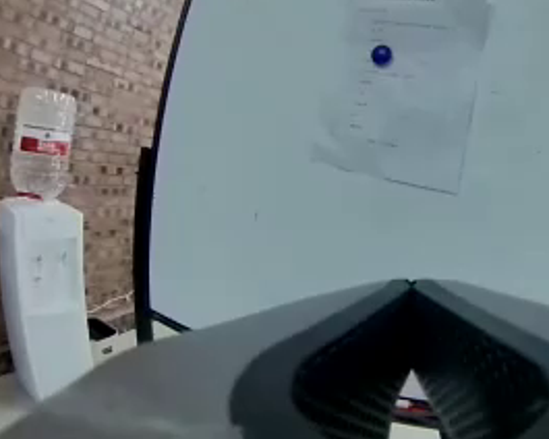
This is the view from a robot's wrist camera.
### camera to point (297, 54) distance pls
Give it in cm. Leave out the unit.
44.5

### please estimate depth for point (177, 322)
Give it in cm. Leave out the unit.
66.6

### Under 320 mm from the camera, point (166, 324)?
no

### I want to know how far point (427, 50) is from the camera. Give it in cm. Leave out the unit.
33.5

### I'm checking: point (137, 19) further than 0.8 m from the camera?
yes

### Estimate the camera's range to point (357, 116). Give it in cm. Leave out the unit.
40.6

